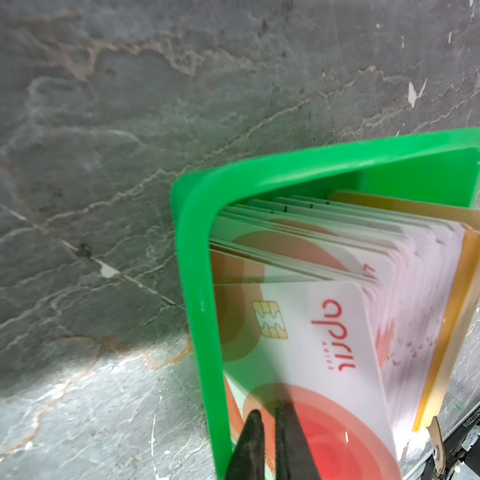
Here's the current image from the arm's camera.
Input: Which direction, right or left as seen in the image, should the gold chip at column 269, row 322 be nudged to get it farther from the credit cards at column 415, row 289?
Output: left
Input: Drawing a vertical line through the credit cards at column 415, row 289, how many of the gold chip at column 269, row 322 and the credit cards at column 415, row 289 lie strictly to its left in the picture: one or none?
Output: one
